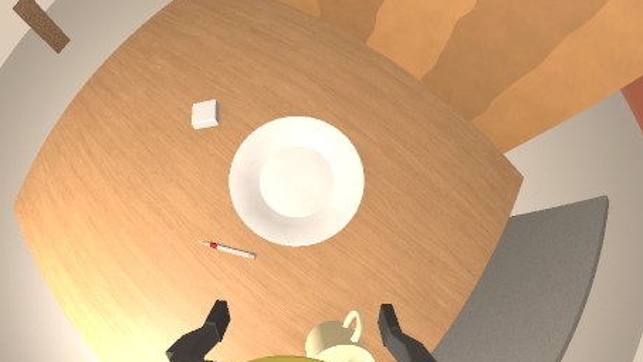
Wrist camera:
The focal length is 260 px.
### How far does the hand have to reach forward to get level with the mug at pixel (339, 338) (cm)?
Approx. 12 cm.

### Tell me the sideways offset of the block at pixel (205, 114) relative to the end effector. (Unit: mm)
195 mm left.

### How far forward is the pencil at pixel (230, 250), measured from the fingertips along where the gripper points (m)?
Approx. 0.23 m.

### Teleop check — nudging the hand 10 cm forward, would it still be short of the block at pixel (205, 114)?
Yes.

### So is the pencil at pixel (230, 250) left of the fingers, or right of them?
Left.

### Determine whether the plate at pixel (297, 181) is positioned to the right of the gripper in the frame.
No.

